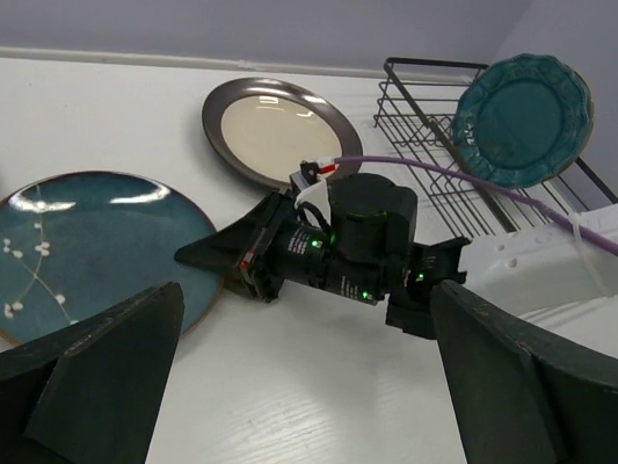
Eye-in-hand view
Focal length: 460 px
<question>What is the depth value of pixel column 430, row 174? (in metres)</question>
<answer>Roughly 0.689 m.</answer>
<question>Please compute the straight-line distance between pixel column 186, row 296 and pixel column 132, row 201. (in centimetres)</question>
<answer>Roughly 12.1 cm.</answer>
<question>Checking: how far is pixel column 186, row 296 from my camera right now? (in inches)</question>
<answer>Roughly 17.0 in.</answer>
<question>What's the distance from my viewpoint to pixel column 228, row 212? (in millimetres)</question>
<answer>Roughly 524 mm.</answer>
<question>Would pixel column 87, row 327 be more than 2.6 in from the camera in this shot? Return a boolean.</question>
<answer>True</answer>
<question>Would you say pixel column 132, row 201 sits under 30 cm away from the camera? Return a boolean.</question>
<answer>False</answer>
